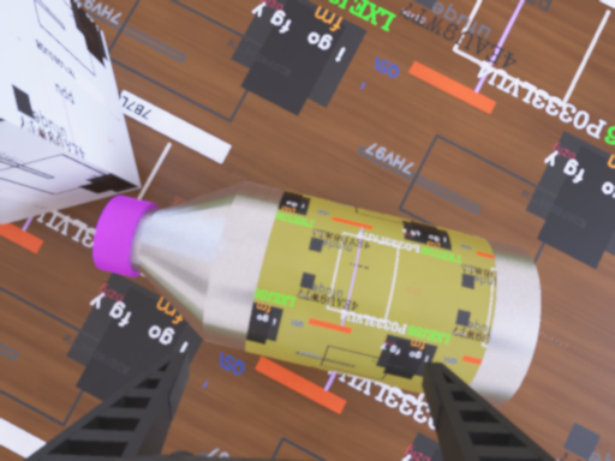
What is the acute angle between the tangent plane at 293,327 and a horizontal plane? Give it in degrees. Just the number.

29

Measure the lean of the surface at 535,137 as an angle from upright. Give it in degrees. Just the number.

90

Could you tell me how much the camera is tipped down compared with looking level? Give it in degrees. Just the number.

85

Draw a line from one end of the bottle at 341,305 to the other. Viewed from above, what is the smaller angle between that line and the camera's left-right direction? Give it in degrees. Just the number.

13

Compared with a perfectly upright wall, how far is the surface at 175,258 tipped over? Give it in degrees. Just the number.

57

